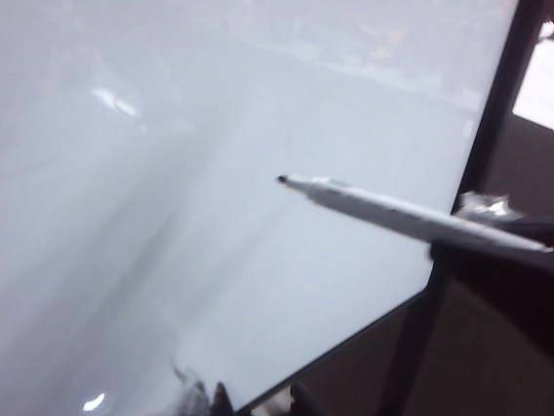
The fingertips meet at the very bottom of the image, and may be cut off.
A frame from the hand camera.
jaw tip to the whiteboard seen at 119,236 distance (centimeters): 21
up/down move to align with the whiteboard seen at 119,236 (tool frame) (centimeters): 7 down
